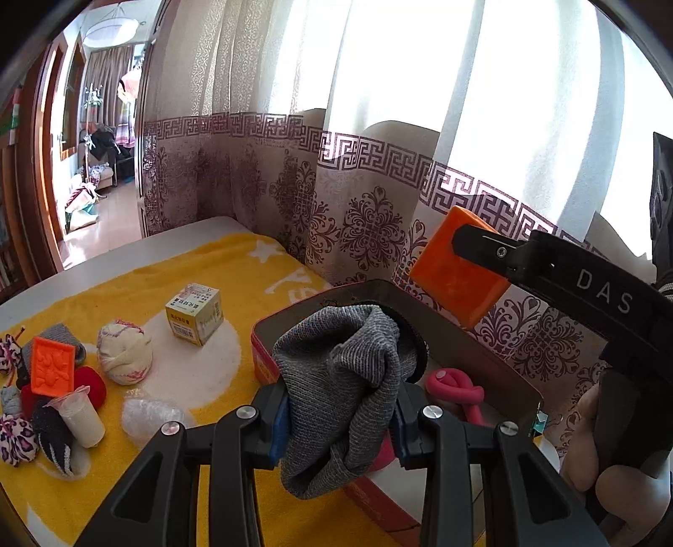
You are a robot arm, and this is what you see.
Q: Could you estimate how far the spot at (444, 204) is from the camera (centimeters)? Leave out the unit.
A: 23.7
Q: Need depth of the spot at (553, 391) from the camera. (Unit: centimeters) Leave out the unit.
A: 26.2
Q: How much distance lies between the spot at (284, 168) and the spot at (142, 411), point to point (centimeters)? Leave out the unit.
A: 44.4
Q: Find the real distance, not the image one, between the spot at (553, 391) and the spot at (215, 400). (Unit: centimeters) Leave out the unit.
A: 43.3
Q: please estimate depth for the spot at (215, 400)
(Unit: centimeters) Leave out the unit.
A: 20.7
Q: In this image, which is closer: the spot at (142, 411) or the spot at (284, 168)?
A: spot at (142, 411)
